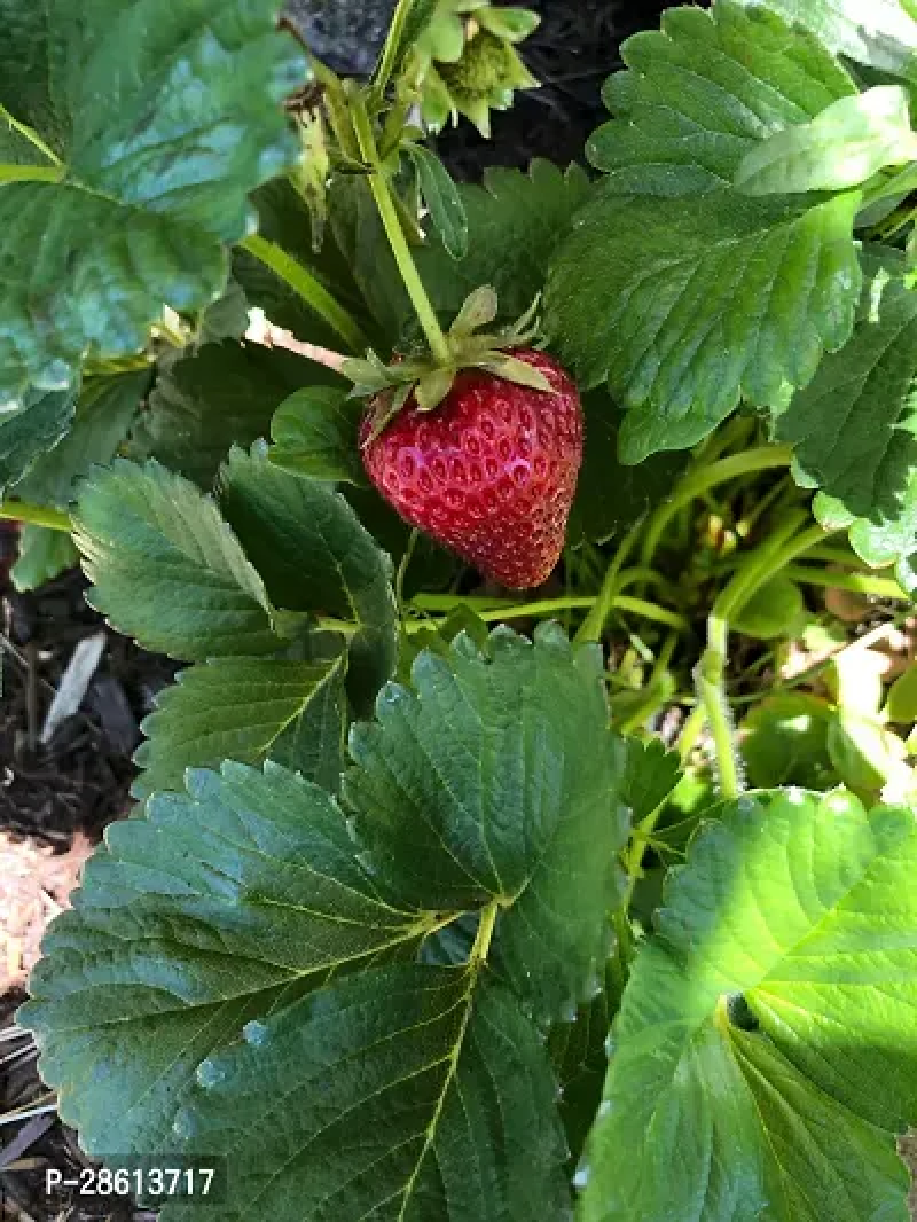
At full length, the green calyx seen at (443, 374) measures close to 0.029 m.
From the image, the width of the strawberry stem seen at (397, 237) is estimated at 0.002 m.
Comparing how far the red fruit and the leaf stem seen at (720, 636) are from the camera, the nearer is the red fruit.
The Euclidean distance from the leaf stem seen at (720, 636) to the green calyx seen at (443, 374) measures 0.090 m.
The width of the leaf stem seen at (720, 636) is 0.004 m.
